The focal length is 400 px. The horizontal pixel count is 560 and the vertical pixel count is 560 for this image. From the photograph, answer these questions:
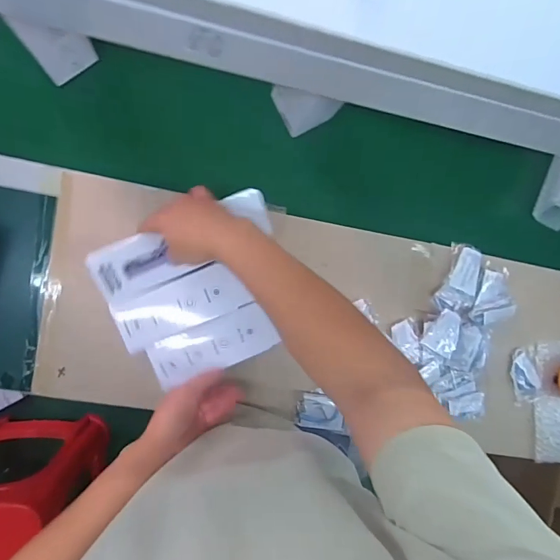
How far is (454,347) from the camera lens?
67.0cm

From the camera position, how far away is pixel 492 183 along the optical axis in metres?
0.889

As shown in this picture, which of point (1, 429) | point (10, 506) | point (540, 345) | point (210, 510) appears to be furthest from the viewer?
point (1, 429)

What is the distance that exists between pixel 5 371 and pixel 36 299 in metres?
0.116

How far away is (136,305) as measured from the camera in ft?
1.778

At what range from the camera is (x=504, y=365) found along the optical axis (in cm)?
73.7

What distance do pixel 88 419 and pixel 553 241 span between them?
4.886 feet

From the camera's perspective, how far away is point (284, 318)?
1.325 ft

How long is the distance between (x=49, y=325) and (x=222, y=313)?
269 millimetres

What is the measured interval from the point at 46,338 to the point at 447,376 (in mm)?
653

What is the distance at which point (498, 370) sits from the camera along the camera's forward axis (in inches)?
29.43

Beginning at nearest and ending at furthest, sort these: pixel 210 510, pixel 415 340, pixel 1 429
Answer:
pixel 210 510 → pixel 415 340 → pixel 1 429

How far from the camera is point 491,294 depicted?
70.6cm

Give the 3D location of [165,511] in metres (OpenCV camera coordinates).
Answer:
(-0.099, 0.199, 0.330)

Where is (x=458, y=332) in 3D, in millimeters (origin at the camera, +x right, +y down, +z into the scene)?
(292, 90, 671)

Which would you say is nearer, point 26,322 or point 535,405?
point 26,322

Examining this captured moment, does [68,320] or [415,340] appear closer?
[68,320]

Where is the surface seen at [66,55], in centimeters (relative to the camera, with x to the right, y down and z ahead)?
(-28.6, -29.8, 54.5)

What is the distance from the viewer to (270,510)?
0.987 feet

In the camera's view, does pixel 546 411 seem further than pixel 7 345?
Yes

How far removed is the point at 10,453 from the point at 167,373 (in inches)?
47.63

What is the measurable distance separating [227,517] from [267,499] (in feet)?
0.111

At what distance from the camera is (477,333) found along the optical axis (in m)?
0.691
